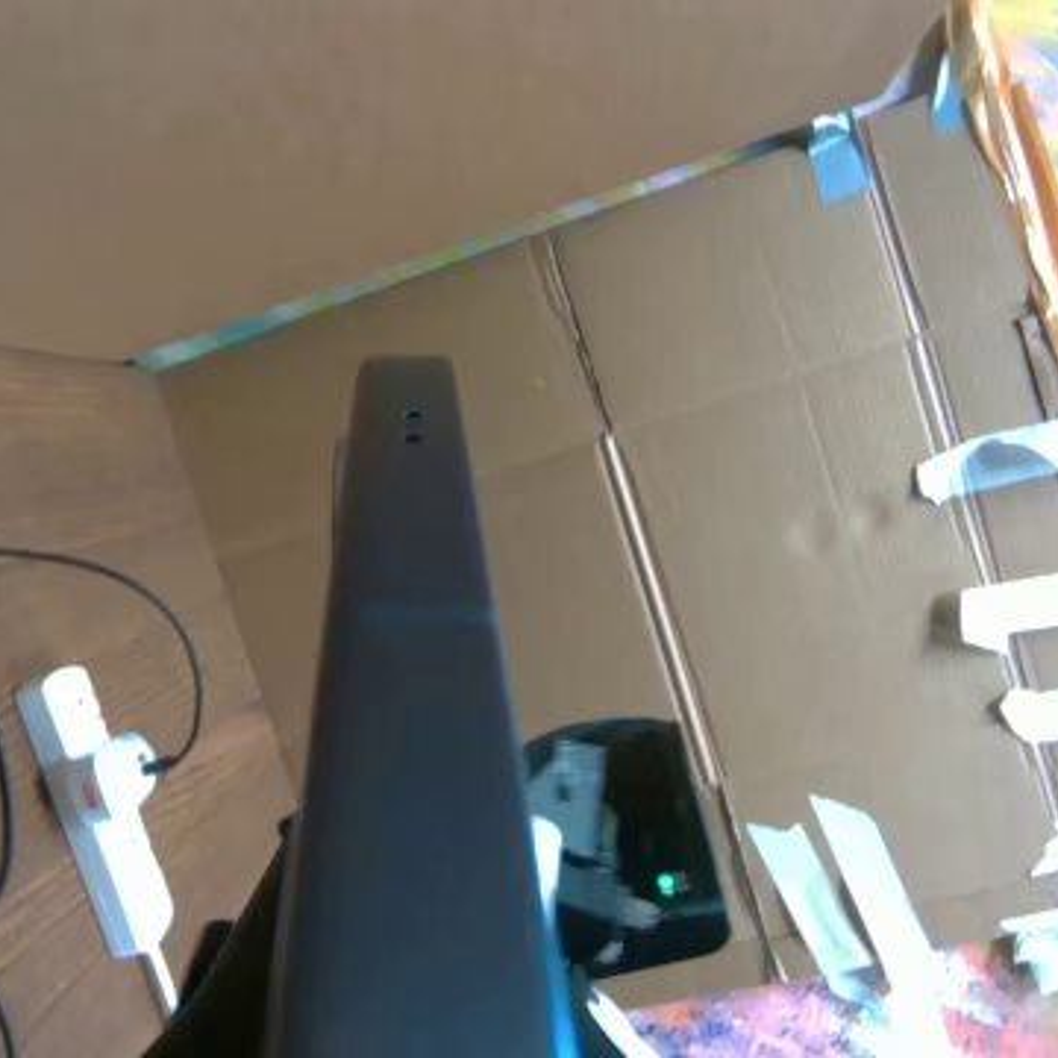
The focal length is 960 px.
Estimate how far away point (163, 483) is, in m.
0.981
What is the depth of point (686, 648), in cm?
96.9
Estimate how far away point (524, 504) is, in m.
0.981
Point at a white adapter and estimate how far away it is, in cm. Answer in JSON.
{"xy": [101, 783], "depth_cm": 63.6}
